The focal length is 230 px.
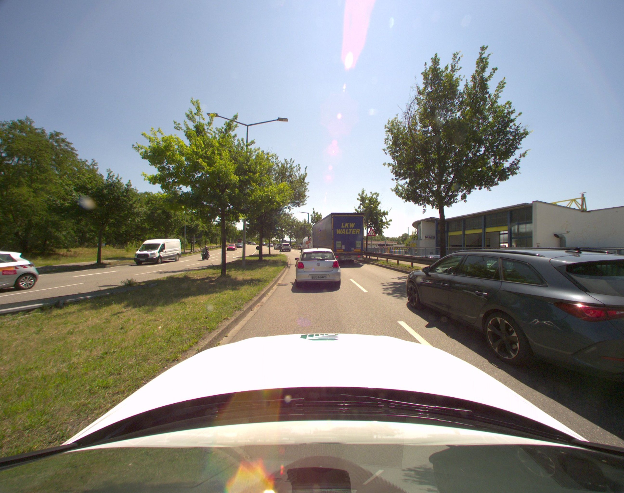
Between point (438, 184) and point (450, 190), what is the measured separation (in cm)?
166

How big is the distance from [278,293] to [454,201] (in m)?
8.51

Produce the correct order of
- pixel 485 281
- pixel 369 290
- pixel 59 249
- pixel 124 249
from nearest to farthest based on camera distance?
1. pixel 485 281
2. pixel 369 290
3. pixel 59 249
4. pixel 124 249

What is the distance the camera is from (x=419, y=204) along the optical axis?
41.4 feet

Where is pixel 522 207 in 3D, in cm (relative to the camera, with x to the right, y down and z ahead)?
(1963, -352, 2228)

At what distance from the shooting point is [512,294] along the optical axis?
2882 millimetres

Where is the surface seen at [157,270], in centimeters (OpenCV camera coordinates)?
(-1113, 176, 1639)

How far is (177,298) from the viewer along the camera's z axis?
6351 mm

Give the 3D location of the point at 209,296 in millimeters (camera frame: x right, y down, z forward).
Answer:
(-3028, 1428, 6613)

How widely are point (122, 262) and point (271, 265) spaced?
1771cm

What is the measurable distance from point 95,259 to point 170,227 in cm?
843

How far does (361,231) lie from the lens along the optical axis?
59.4ft

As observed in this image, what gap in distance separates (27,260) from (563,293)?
52.5 feet

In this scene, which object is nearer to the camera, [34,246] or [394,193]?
[394,193]

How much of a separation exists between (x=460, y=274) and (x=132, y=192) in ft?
88.1

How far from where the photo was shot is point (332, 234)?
17.5 m

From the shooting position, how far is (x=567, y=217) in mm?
21170

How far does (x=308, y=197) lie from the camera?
76.3 ft

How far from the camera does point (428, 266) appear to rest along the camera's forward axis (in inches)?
192

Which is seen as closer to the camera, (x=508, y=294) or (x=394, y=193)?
(x=508, y=294)

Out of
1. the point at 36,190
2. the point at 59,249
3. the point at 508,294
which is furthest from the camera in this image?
the point at 59,249

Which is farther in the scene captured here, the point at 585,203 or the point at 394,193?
the point at 585,203

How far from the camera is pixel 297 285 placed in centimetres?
844
